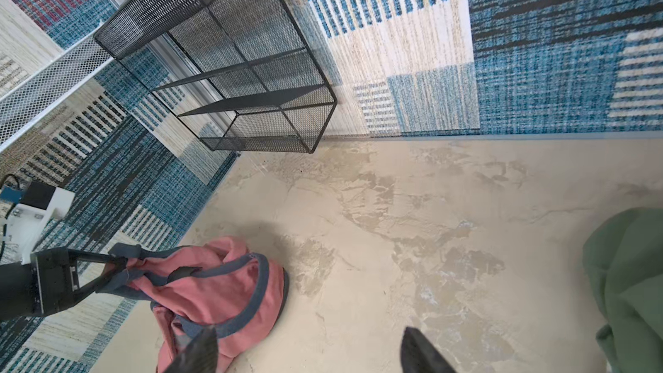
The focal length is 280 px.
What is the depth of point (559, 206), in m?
0.322
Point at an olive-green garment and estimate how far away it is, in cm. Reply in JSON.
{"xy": [629, 241], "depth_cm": 22.8}
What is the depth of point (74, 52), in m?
0.522
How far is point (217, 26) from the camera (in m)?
0.538
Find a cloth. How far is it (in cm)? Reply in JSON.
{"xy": [214, 285], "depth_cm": 39.1}
